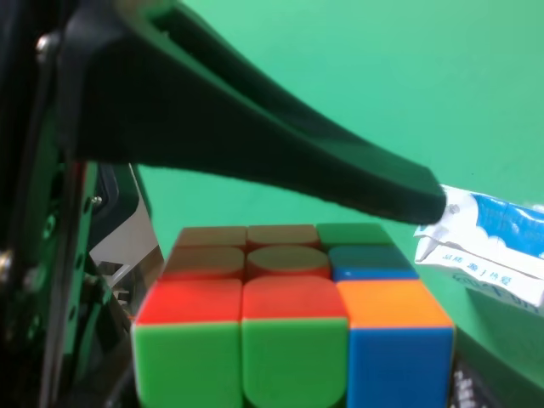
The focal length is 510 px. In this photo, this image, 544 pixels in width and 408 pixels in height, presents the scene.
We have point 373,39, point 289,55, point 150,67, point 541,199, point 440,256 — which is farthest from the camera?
point 289,55

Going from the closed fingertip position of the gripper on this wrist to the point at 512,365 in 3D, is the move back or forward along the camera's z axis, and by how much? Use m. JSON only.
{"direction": "back", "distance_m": 0.021}

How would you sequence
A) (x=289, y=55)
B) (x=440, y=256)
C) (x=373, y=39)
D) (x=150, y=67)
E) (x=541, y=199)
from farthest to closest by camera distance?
(x=289, y=55), (x=373, y=39), (x=541, y=199), (x=440, y=256), (x=150, y=67)

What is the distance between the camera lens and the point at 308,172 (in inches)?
3.93

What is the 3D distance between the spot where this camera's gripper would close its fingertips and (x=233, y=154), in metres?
0.048

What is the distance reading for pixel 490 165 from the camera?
0.343 m

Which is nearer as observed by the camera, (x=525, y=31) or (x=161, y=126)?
(x=161, y=126)

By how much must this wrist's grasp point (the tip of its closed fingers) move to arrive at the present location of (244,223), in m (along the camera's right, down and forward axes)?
(-0.027, -0.016, 0.321)

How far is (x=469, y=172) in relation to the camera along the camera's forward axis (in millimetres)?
349

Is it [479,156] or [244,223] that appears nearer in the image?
[479,156]

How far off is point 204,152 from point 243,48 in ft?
1.372

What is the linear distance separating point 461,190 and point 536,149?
0.123 m

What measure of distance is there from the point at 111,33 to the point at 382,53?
1.162 feet

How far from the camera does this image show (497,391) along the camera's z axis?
0.098 meters

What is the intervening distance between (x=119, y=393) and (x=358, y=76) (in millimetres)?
357

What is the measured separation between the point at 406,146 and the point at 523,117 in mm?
77

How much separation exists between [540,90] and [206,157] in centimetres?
31.4

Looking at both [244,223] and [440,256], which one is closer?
[440,256]

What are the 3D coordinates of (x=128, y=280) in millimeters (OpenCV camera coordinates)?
(-347, 179, 1266)

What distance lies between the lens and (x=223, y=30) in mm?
508

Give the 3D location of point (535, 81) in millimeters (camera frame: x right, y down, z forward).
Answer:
(175, -83, 341)

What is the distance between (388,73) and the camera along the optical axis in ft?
1.310

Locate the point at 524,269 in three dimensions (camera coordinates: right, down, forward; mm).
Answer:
(107, 26, 216)

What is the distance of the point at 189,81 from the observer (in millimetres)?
89

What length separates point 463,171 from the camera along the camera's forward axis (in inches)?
13.84

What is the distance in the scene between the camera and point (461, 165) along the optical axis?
0.353m

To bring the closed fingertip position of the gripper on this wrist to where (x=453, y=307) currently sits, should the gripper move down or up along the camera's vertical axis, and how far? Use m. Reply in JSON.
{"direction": "down", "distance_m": 0.035}
